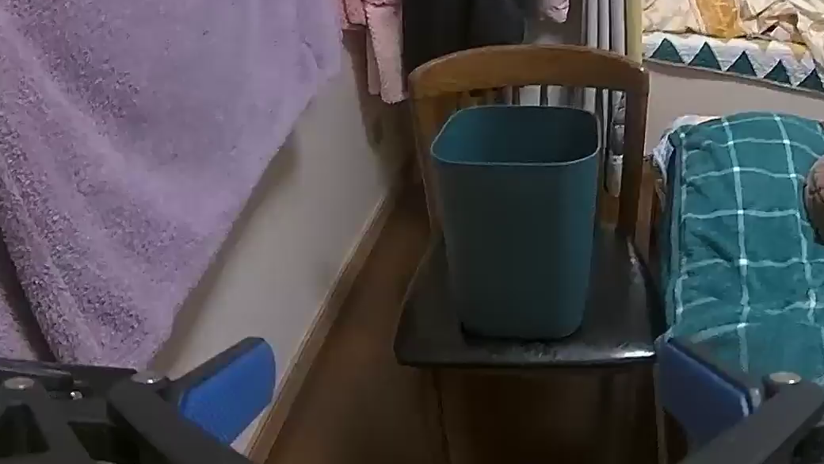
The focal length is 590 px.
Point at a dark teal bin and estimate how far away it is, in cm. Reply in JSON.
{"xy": [514, 168], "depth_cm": 71.9}
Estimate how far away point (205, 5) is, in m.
0.787
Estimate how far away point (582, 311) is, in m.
0.879
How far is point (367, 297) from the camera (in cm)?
173.2
